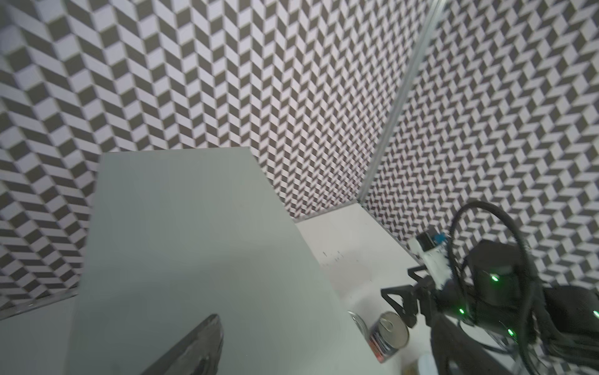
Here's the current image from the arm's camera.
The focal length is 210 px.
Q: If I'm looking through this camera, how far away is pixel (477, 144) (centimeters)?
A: 63.3 centimeters.
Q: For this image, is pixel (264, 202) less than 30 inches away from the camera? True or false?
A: True.
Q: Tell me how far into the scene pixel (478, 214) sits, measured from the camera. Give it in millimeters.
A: 676 millimeters.
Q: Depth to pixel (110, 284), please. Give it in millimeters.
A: 187 millimeters.
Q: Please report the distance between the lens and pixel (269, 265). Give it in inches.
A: 9.4 inches.
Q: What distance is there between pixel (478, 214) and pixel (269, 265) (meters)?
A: 0.713 meters.
